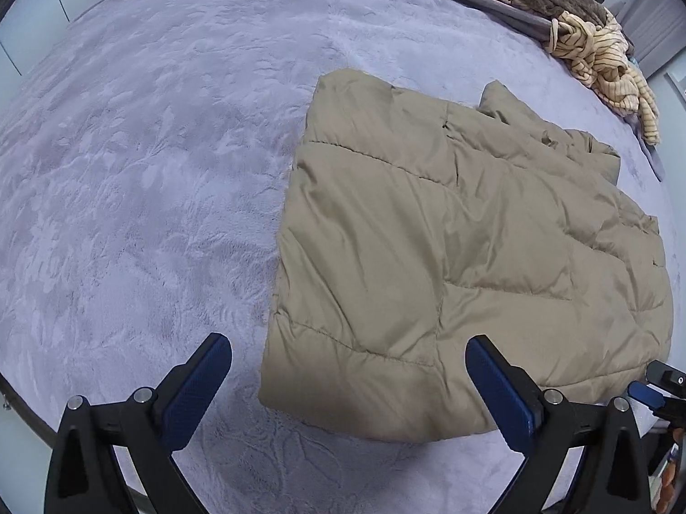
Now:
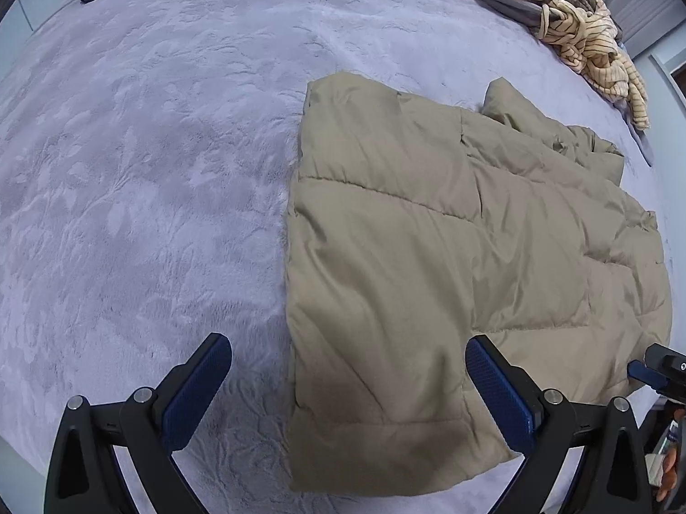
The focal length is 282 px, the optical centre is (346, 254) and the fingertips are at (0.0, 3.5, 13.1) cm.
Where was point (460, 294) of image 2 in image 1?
[431, 243]
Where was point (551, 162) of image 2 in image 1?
[535, 151]
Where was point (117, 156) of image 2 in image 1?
[156, 129]
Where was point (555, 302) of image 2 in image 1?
[530, 268]
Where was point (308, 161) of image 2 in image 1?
[310, 130]
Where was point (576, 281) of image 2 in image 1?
[555, 253]
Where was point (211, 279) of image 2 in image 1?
[224, 223]
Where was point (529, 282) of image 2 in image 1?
[503, 246]
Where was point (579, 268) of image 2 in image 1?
[558, 243]
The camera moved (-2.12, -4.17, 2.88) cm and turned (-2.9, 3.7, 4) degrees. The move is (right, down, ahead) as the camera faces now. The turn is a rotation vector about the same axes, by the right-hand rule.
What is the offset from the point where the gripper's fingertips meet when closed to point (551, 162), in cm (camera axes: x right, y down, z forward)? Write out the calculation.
Match in image 1: (535, 151)
Lens distortion: too large to triangulate
Estimated depth ~ 19.1 cm
Right of the camera ~ 18.3 cm
Down from the camera ~ -8.2 cm
Offset = (right, down, depth) - fingertips = (18.3, -8.2, 19.1) - (0.0, 3.5, 13.1) = (18.3, -11.7, 6.0) cm
Between the fingers? no
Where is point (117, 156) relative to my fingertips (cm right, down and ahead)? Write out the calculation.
Match in image 1: (156, 129)
Lens distortion: too large to triangulate
Estimated depth ~ 16.7 cm
Right of the camera ~ -19.2 cm
Down from the camera ~ -8.3 cm
Offset = (right, down, depth) - fingertips = (-19.2, -8.3, 16.7) - (0.0, 3.5, 13.1) = (-19.2, -11.8, 3.6) cm
Between the fingers? no
